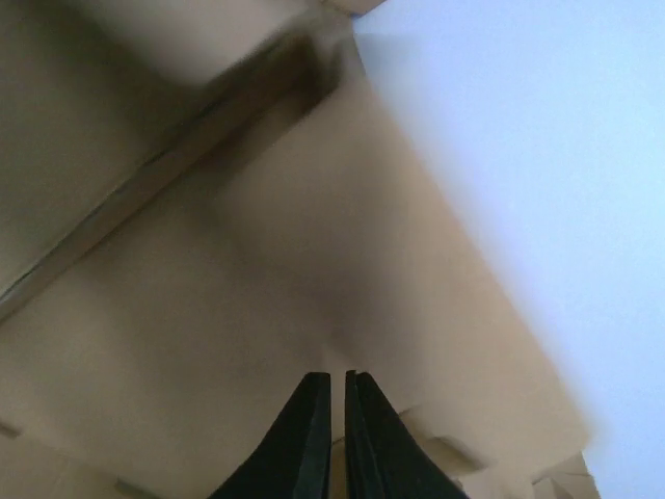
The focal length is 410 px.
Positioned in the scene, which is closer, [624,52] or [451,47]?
[624,52]

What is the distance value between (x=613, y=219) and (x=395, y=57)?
339mm

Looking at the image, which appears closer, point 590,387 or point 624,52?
point 624,52

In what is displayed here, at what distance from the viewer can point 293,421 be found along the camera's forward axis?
0.225ft

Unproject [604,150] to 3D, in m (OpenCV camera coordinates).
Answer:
(0.300, -0.109, 0.440)

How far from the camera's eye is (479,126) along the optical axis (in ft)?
1.668

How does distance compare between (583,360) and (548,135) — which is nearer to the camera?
(548,135)

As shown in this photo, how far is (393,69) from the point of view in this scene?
21.87 inches

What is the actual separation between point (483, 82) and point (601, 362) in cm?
37.1

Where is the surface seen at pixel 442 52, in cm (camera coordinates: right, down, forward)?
(14.3, -25.2, 51.5)

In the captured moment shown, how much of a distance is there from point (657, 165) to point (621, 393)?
0.884ft

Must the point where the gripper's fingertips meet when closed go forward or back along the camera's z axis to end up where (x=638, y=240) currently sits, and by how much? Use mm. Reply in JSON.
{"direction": "forward", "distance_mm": 346}

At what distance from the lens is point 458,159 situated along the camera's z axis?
20.97 inches

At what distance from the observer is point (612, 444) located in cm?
50.3

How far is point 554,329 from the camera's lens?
51.2cm

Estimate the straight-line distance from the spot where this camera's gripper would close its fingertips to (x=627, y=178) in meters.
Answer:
0.479

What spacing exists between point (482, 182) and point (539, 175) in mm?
67

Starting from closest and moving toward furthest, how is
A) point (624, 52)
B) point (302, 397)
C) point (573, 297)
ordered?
point (302, 397) → point (624, 52) → point (573, 297)

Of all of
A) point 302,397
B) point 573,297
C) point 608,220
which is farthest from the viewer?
point 573,297

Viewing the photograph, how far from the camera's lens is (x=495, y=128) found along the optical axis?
0.499 meters

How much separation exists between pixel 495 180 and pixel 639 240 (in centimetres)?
16.8

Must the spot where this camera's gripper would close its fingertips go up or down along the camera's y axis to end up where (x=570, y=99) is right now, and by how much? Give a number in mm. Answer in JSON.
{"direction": "up", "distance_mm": 202}

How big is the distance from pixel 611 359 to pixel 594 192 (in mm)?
202

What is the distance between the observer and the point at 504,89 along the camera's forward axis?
1.586ft

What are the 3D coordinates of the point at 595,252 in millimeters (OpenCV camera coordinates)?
(308, 3, 467)

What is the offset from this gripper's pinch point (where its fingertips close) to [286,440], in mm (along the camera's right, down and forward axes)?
(-8, -5, -32)

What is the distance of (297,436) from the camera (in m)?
0.064
